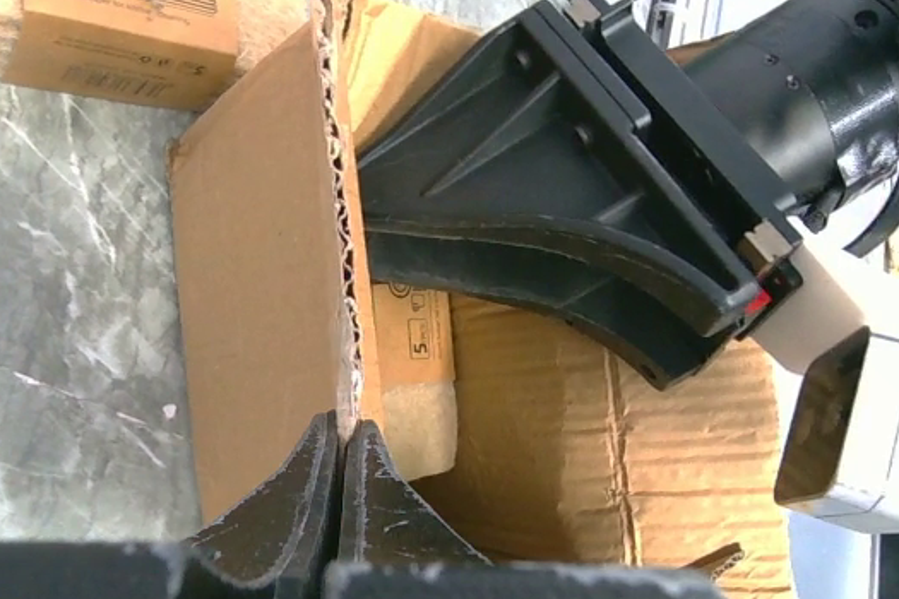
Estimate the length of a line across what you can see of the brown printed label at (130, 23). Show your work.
Physical size: about 7.4 cm
Edges: (23, 23), (235, 23)
Size in the image = 235 - 23 = 212 px
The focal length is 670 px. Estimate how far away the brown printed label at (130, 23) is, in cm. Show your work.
Distance = focal length * physical size / size in the image = 670 * 7.4 / 212 = 23.4 cm
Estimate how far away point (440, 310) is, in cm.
30.1
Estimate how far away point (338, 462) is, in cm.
11.7
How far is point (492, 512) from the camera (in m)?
0.295
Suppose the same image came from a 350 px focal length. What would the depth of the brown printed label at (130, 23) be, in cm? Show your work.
Distance = focal length * physical size / size in the image = 350 * 7.4 / 212 = 12.2 cm
